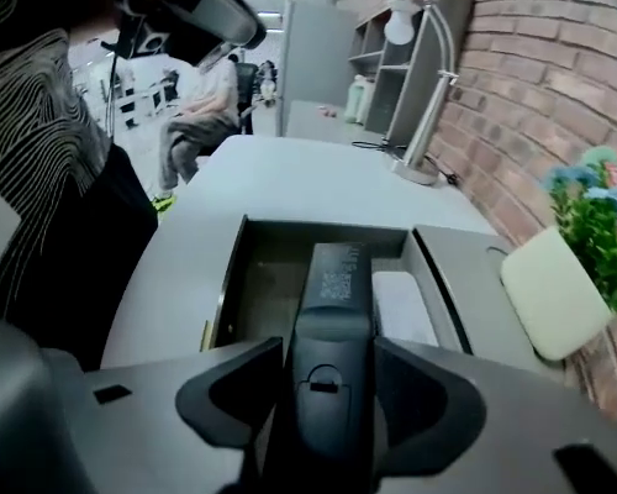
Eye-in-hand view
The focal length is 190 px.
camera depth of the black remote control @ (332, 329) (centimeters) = 10.1
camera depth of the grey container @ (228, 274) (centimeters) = 13.6
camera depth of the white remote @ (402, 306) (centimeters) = 14.5
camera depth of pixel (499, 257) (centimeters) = 16.6
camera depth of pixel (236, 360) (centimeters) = 6.4
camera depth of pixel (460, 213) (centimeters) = 31.8
